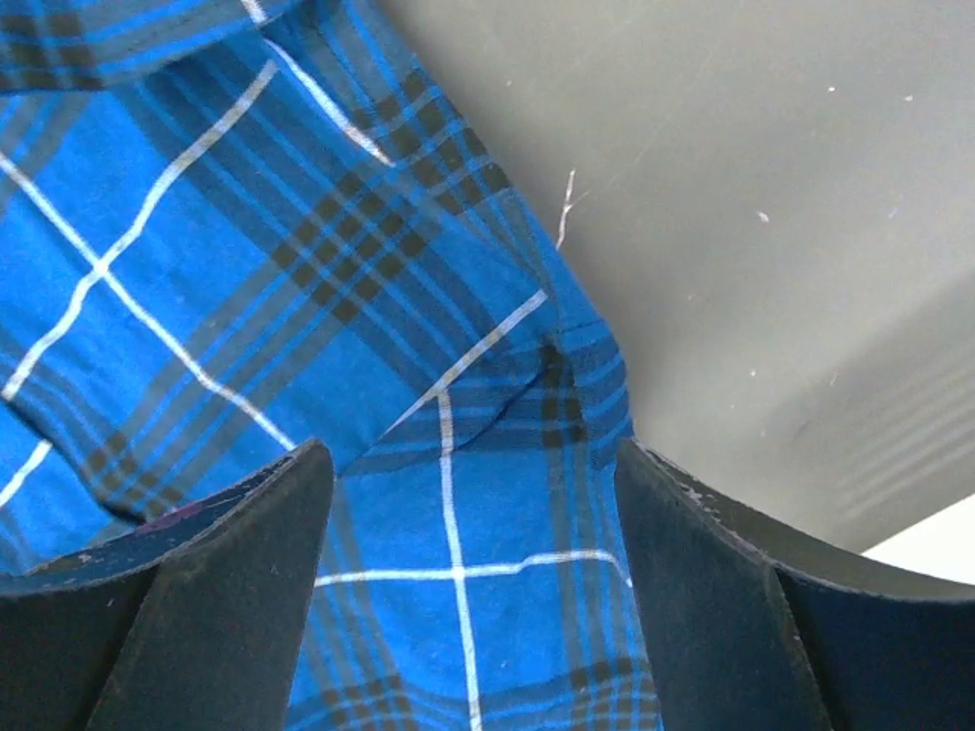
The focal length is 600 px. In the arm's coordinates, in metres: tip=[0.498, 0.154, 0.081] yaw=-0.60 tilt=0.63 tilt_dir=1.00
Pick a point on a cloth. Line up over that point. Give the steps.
Cloth: pixel (268, 250)
Going straight down, the gripper lands at: (477, 394)
Error right in the image ~ -0.065 m
Error up in the image ~ 0.047 m
Image right, in the arm's axes = (cos(yaw), sin(yaw)) = (cos(-0.60), sin(-0.60)) = (0.825, -0.565)
Image up, in the arm's axes = (-sin(yaw), cos(yaw)) = (0.565, 0.825)
Move = error right * image right + error up * image up = -0.065 * (0.825, -0.565) + 0.047 * (0.565, 0.825) = (-0.027, 0.075) m
Goal = tip + move = (0.498, 0.154) + (-0.027, 0.075) = (0.471, 0.229) m
Length of the move = sqrt((-0.027)**2 + 0.075**2) = 0.080 m
Lined up already (within 0.02 m)? 0.080 >= 0.02, so no
